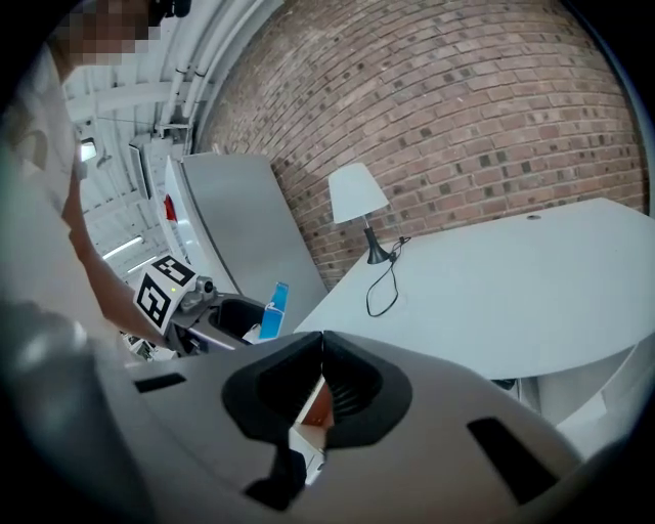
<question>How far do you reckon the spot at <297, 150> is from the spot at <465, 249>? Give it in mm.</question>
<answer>926</answer>
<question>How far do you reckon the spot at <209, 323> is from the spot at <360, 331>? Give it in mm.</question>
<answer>272</answer>
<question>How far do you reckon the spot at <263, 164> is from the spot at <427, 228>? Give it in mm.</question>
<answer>958</answer>
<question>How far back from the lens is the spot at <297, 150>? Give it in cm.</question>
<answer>78.3</answer>
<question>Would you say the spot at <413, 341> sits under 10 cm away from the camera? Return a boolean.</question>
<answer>false</answer>
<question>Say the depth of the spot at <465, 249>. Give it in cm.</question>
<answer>37.9</answer>
